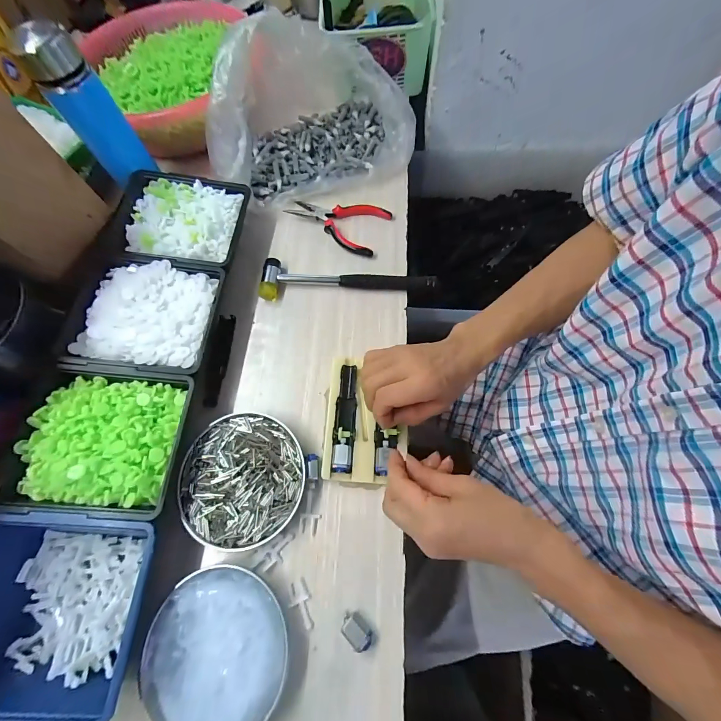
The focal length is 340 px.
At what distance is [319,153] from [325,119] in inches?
2.69

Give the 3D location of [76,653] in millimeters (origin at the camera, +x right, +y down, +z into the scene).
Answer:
(-261, 267, 319)

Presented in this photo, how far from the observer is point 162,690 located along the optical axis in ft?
1.034

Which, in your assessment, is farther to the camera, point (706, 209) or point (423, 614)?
point (423, 614)

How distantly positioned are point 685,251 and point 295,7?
0.975m

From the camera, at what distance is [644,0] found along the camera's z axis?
1.623 feet

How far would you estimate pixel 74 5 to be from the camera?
0.766 metres

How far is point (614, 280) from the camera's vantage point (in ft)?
0.884

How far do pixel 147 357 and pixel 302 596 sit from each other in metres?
0.299

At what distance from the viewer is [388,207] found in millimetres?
512

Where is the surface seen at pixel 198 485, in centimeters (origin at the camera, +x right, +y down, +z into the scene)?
(-17.2, 13.1, 36.4)

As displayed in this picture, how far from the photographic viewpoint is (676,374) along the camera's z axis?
0.238m

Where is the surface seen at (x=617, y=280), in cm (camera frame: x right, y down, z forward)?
(19.9, -6.3, 26.8)

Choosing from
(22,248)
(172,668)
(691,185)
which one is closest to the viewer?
(691,185)

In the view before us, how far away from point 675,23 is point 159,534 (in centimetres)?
98.7

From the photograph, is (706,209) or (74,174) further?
(74,174)

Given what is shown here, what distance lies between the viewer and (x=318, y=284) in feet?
1.531

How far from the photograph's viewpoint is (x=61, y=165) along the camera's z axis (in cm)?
35.6

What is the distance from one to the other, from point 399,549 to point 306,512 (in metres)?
0.102

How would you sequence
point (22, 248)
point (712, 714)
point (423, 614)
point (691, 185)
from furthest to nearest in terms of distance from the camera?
point (423, 614) > point (22, 248) > point (712, 714) > point (691, 185)

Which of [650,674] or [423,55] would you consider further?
[423,55]

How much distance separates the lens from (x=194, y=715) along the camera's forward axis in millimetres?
303

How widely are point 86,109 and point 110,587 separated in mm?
534
